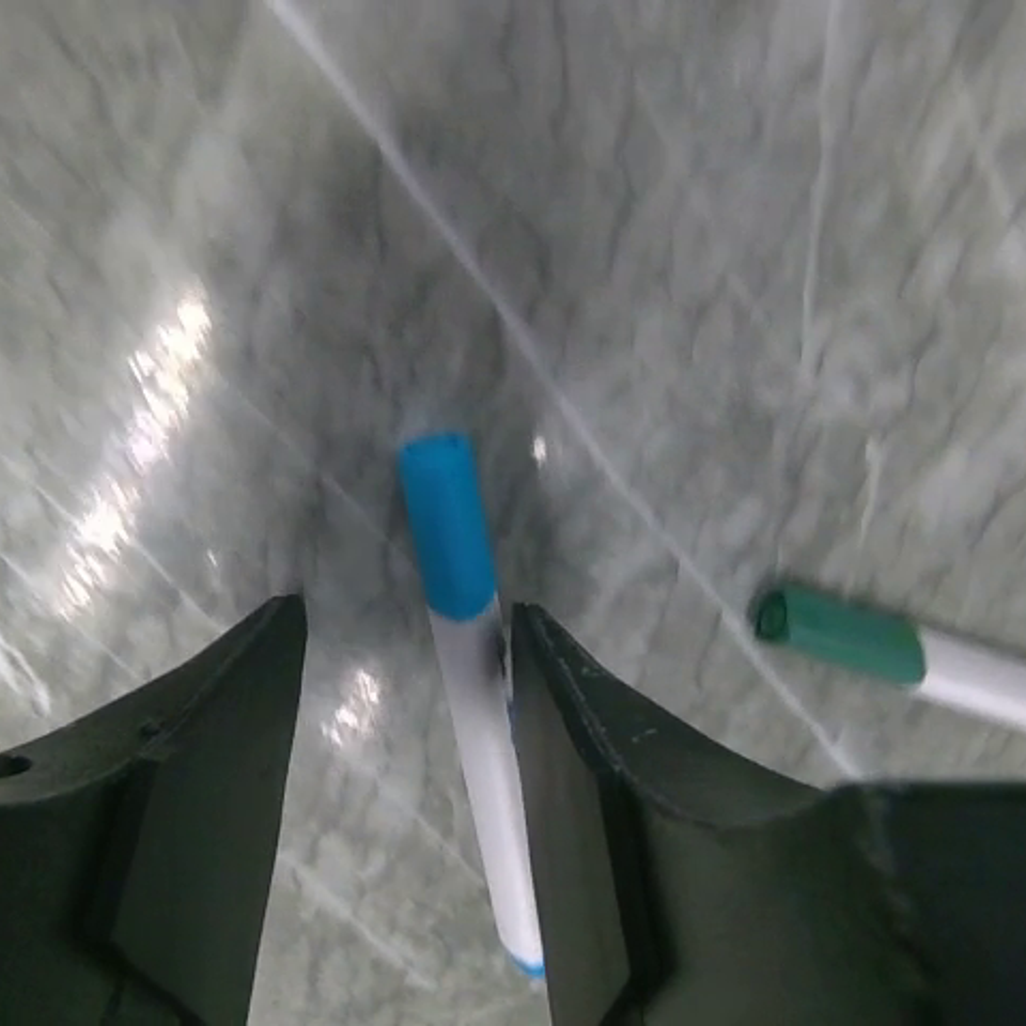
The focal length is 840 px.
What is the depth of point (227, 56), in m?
0.118
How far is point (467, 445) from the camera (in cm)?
14.1
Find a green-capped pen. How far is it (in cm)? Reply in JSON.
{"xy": [838, 633], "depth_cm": 15.4}
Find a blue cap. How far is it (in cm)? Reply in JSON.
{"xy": [447, 524], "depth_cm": 14.0}
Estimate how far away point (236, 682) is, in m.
0.104
